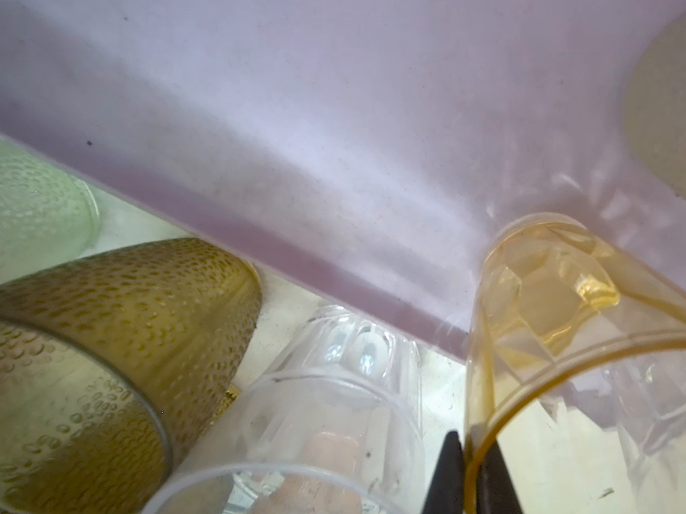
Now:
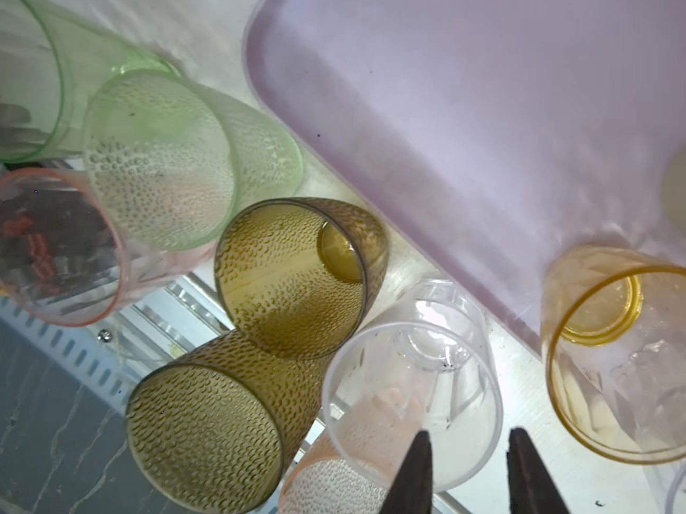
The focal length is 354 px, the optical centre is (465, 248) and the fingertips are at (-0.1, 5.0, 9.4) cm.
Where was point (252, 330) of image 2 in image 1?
[22, 495]
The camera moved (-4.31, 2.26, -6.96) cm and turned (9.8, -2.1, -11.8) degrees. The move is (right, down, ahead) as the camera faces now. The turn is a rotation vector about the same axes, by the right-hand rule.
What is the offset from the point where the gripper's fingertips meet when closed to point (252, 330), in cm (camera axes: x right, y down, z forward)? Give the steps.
In image 1: (22, 495)
Lens distortion: small
Corrected for the turn = (22, 495) rotated by (-9.8, 2.1, 11.8) degrees = (-45, 473)
Parallax in x = -45 - 252 = -297 px
Pixels from centre = -45 - 465 = -510 px
Depth = (focal length * move right - pixels from centre * move ahead) / parallax = (354 * (-4.31) - (-510) * (-6.96)) / (-297) = (-1525.74 - 3549.6) / (-297) = -5075.34 / (-297) = 17.1 cm
Right of the camera ≈ -10.3 cm
Down from the camera ≈ 3.7 cm
Offset = (right, down, depth) - fingertips = (-10.3, 3.7, 17.1) - (-0.1, 5.0, 9.4) = (-10.2, -1.3, 7.7) cm
Between the fingers? no
